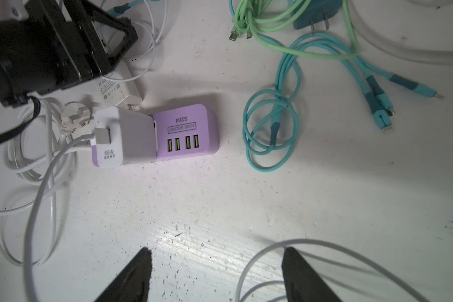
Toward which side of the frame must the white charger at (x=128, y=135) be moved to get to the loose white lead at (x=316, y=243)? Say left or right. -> Right.
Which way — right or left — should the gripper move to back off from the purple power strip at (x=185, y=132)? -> Right.
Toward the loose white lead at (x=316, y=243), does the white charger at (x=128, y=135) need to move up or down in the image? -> Down.
